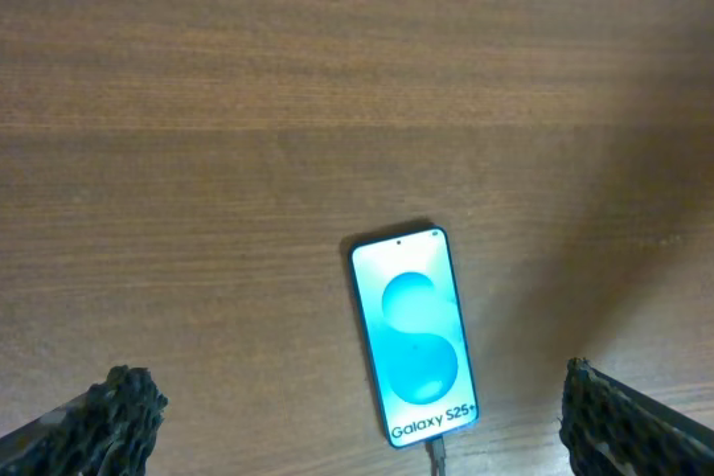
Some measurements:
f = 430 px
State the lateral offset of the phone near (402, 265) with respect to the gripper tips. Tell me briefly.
My estimate is 0.029 m right.
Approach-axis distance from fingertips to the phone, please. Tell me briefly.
Looks like 0.200 m.
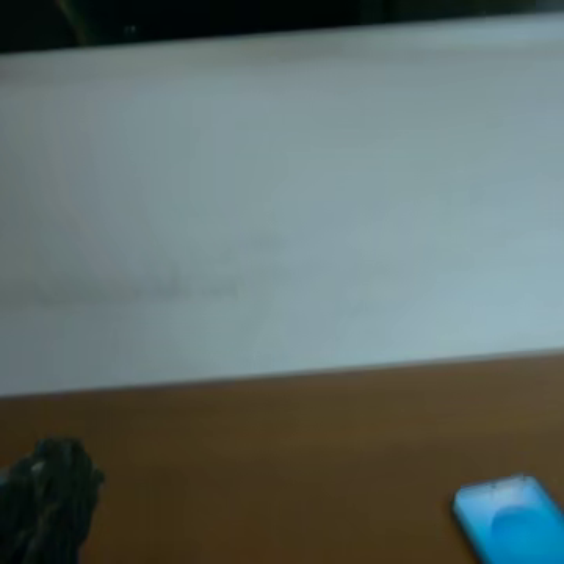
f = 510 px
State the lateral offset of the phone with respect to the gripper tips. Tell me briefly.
My estimate is 0.141 m right.
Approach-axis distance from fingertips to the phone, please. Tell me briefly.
Looks like 0.197 m.
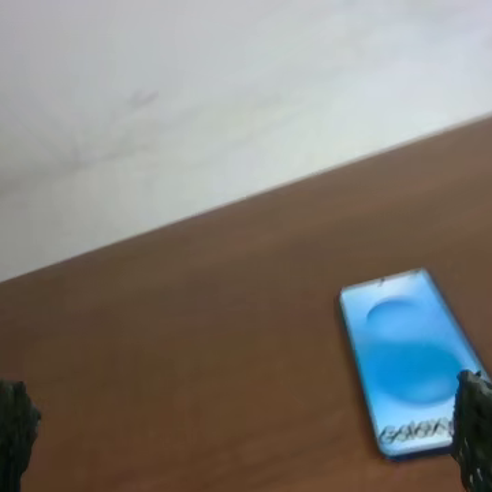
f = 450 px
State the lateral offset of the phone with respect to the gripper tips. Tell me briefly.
My estimate is 0.115 m right.
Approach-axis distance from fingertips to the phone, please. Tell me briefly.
Looks like 0.175 m.
